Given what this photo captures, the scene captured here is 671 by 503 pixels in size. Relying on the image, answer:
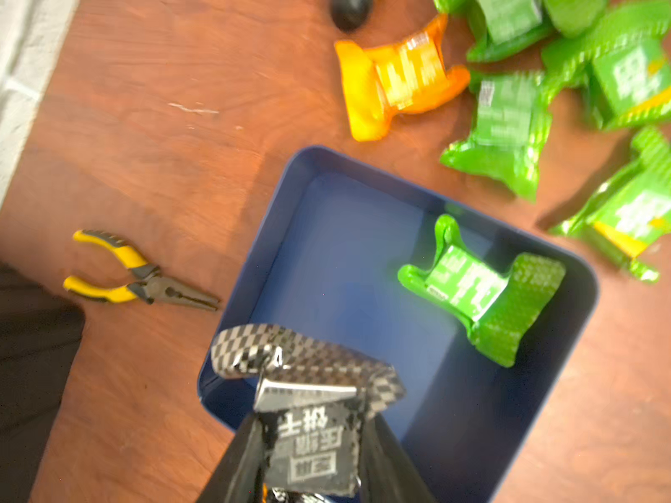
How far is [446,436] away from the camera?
8.56 inches

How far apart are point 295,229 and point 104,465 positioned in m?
0.312

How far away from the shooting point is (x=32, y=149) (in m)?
0.307

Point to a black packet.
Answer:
[300, 366]

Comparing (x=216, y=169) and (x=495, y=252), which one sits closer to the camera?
(x=495, y=252)

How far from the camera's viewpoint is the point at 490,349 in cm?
19.7

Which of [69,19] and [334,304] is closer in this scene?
[334,304]

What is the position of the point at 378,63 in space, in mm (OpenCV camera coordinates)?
(32, -135, 222)

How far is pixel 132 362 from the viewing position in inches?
10.67

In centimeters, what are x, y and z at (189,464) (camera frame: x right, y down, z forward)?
(-14.1, 19.2, 25.6)

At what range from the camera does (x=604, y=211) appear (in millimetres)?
196

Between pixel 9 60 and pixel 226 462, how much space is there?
1.531 ft

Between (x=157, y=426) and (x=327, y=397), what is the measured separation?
28.4 centimetres

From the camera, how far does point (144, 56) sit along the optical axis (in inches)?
11.09

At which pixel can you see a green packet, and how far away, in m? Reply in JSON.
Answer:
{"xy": [478, 292], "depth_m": 0.199}

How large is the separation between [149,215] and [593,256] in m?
0.373

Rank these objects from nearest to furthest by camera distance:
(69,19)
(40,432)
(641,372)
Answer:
(641,372), (40,432), (69,19)

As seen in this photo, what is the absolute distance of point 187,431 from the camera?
257 millimetres

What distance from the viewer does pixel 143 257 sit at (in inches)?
10.64
